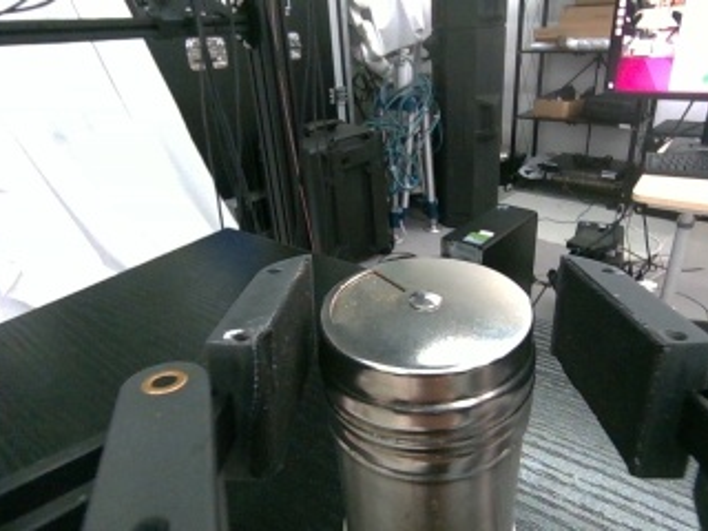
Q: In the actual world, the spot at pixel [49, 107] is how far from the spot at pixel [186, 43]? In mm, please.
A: 529 millimeters.
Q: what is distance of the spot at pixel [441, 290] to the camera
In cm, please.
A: 8.5 centimeters.
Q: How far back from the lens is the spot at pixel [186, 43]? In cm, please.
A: 180.0 centimeters.
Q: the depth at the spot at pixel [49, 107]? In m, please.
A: 1.537 meters.
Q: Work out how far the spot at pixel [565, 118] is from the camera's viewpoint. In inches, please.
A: 104.2 inches.
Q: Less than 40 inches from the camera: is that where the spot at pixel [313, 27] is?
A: Nope.
